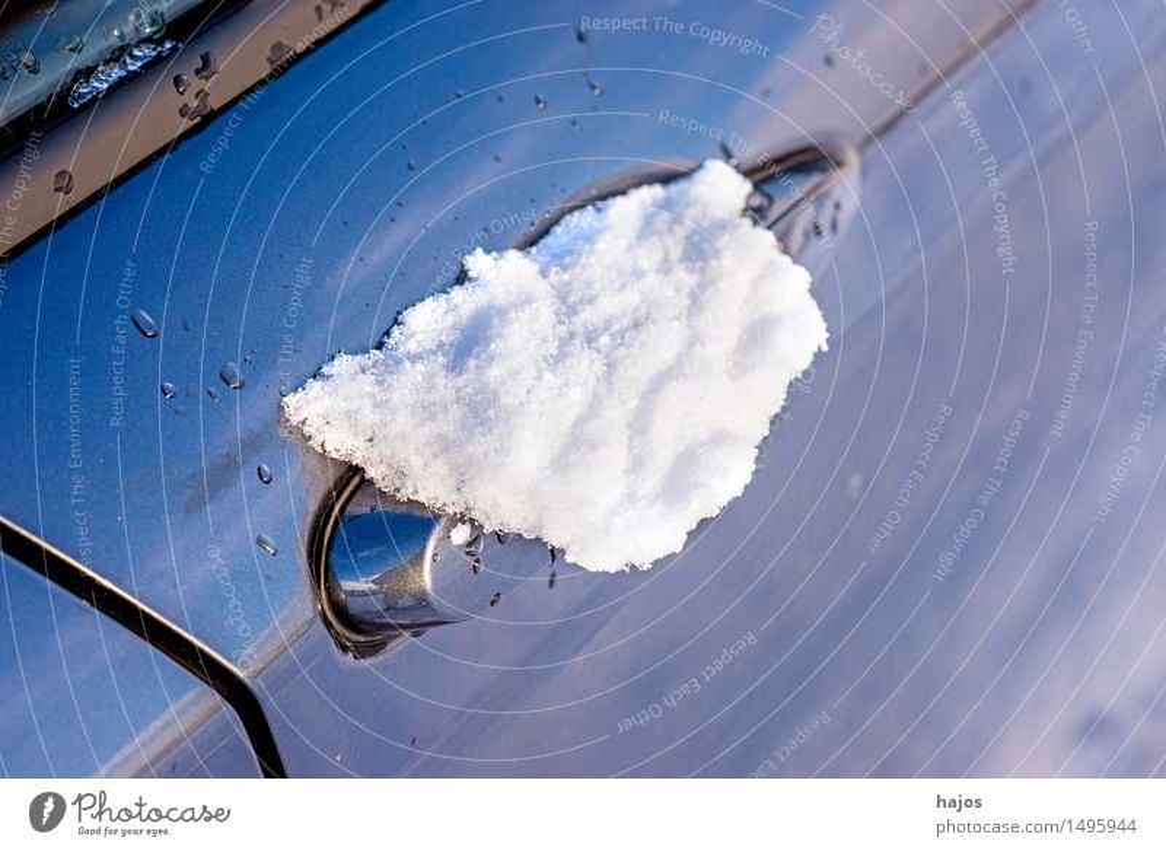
(1) What size is the chrome door handle along its longest edge (centimeters)?
Solution: Along its longest axis, the chrome door handle measures 22.3 cm.
